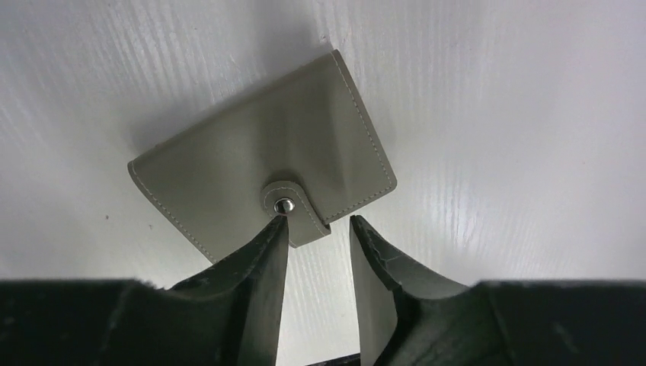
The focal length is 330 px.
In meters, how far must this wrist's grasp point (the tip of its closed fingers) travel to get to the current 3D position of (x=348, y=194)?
0.02

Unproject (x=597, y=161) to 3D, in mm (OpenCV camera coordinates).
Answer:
(167, -14, 198)

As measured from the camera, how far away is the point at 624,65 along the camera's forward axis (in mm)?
167

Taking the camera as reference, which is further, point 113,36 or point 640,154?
point 640,154

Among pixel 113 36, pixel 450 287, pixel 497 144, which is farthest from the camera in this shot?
pixel 497 144

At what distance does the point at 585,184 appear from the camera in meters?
0.21

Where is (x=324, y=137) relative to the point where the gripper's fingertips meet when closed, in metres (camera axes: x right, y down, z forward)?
(0.003, -0.037, -0.007)

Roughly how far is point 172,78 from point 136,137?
3.3 cm

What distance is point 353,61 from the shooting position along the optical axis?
145mm

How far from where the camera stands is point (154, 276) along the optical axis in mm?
191

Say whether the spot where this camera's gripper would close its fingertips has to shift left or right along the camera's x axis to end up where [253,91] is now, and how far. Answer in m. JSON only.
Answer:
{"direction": "left", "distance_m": 0.028}

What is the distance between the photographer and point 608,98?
6.92 inches

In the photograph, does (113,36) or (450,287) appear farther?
(113,36)

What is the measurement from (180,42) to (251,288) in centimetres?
10.6

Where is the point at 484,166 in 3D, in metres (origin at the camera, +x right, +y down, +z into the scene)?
(0.093, -0.010, 0.186)

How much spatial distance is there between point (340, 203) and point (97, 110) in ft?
0.38

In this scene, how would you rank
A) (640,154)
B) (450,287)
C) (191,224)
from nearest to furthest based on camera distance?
(450,287)
(191,224)
(640,154)

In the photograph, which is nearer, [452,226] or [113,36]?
[113,36]

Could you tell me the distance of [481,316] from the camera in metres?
0.04

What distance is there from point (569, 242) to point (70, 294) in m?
0.28

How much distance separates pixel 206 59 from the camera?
0.446ft

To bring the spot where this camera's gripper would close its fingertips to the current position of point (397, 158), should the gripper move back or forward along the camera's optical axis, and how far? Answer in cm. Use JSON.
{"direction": "forward", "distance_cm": 2.5}

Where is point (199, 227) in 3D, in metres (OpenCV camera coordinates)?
(-0.058, 0.021, 0.158)

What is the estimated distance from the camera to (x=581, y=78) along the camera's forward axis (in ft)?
0.55

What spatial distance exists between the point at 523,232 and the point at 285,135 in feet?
0.59

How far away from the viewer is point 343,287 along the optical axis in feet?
0.72

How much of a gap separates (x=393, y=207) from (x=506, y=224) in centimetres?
8.3
